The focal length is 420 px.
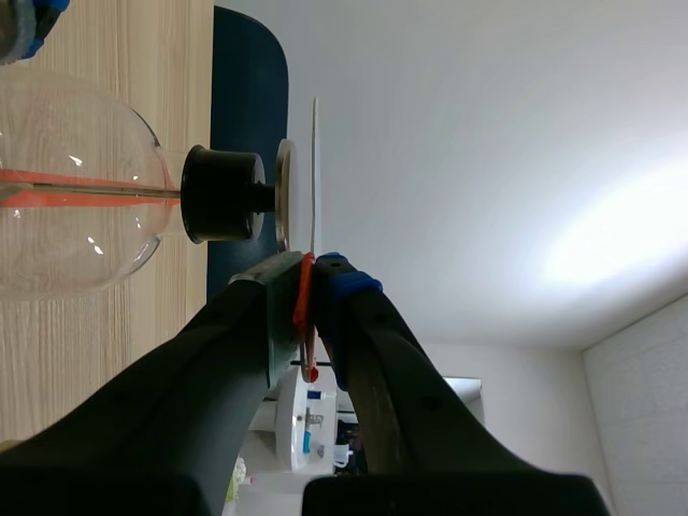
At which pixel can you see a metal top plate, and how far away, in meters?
(286, 195), 0.151 meters

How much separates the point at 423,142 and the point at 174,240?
890 millimetres

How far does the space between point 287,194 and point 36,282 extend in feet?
0.318

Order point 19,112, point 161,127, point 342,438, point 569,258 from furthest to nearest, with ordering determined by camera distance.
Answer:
point 342,438
point 569,258
point 161,127
point 19,112

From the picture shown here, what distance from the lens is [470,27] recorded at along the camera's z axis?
89.6 centimetres

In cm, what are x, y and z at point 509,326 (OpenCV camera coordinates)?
(85.6, 38.1, 226.4)

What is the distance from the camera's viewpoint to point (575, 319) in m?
2.141

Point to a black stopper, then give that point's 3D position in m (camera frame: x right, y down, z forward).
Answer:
[224,195], at (-0.047, -0.022, 0.156)

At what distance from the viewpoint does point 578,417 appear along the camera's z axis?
2384mm

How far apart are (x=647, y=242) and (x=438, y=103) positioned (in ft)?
3.400

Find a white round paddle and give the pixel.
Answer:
[315, 161]

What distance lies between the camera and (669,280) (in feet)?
5.710

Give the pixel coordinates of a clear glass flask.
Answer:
[66,199]

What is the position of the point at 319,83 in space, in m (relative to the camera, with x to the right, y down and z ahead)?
(-0.075, -0.421, 1.024)

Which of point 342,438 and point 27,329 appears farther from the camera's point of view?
point 342,438

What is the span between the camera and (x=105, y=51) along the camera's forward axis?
0.291 meters

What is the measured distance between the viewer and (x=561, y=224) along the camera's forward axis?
146.2 centimetres

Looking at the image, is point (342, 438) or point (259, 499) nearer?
point (259, 499)

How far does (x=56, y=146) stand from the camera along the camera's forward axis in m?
0.143

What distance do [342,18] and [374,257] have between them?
0.995 meters

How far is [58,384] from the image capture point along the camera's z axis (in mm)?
263
